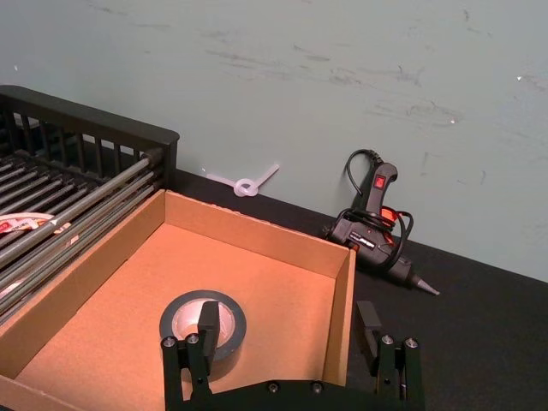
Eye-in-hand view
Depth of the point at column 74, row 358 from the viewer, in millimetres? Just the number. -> 222
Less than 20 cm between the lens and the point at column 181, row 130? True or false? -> false
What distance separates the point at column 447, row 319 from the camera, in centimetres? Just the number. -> 31.3
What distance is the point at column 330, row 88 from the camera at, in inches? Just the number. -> 13.7
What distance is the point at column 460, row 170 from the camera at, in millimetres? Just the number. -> 349
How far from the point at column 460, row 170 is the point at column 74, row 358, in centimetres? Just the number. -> 37.7
